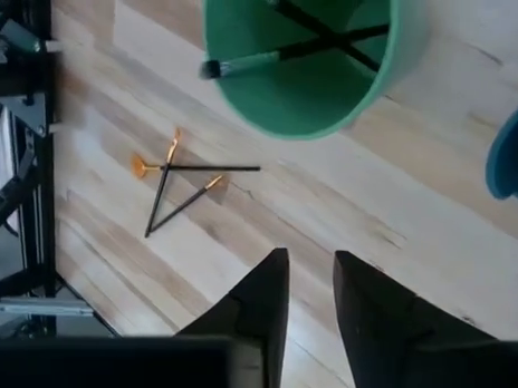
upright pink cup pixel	Not found.
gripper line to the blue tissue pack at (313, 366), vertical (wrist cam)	No blue tissue pack visible.
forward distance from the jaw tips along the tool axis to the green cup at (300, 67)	108 millimeters.
